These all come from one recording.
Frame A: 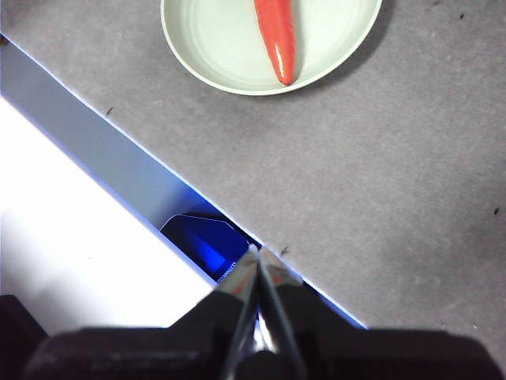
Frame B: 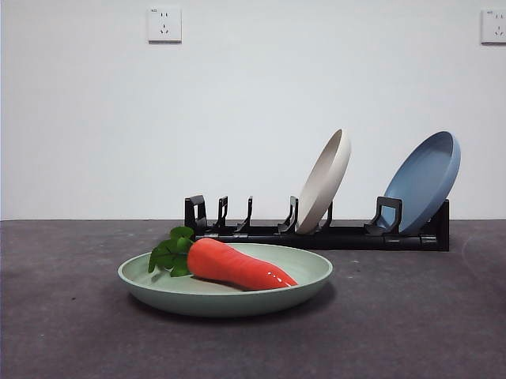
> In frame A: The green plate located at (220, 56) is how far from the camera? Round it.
34 cm.
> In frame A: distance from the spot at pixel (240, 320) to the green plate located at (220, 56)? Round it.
30 cm.
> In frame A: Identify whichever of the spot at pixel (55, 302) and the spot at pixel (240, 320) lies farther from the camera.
The spot at pixel (55, 302).
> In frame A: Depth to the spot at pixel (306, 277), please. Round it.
29 cm.
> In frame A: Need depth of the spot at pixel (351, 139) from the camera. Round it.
30 cm.
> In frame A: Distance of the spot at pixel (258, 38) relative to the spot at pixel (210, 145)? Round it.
11 cm.
